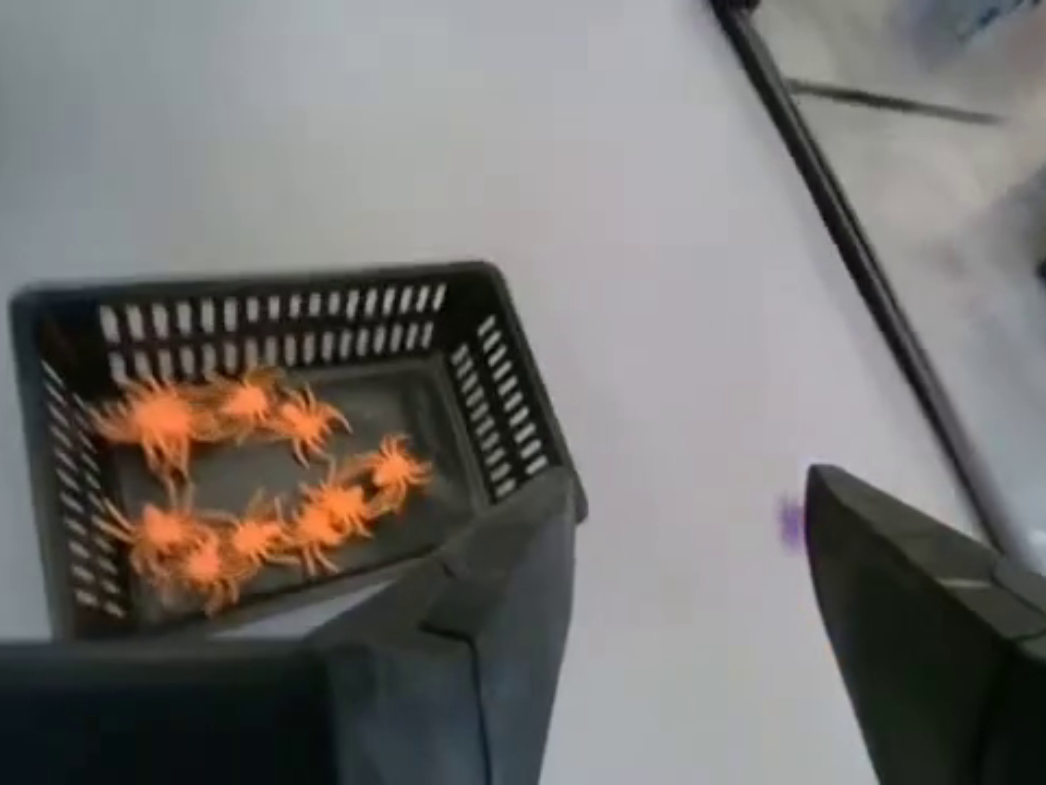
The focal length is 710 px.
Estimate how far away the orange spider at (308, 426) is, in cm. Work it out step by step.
Physical span ≈ 2.1 cm
Opposite edges: (283, 401), (323, 441)
Apparent span = sqrt((323 - 283)^2 + (441 - 401)^2) = 57 px
Depth = focal length * physical span / apparent span = 710 * 2.1 / 57 = 26.2 cm
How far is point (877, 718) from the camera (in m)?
0.084
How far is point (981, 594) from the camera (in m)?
0.066
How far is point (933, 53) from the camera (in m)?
2.920
